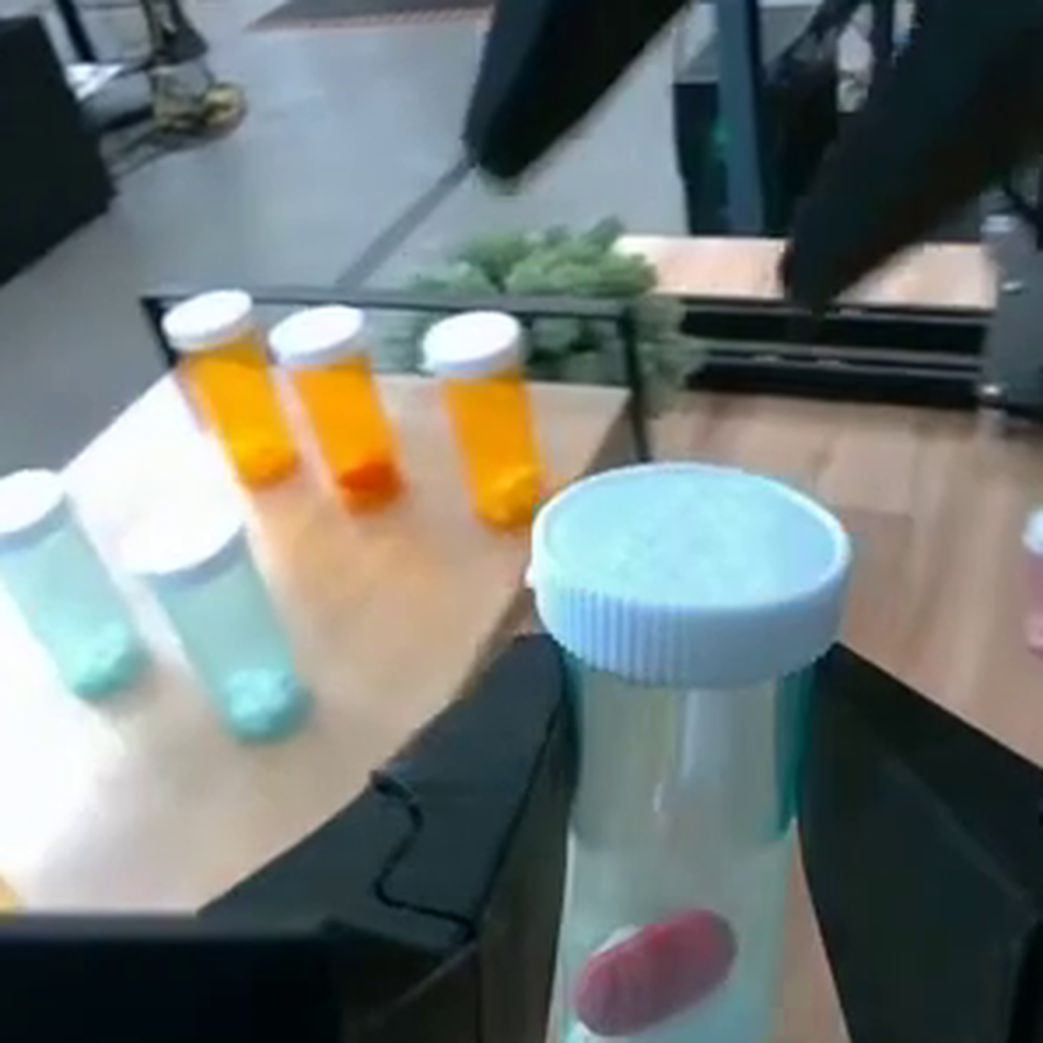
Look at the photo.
In a 1x2 grid whose cells are indexed by increasing x, which cell contains the orange bottle at (320, 344), column 0 or column 1?
Answer: column 0
In a horizontally mirrored copy of this shot, the orange bottle at (320, 344) sits on which side of the white ribbed cap at (694, 558), right or left?
Answer: right
If a depth cutoff kept only the closer of the white ribbed cap at (694, 558) and the orange bottle at (320, 344), would the white ribbed cap at (694, 558) be kept?
Answer: yes
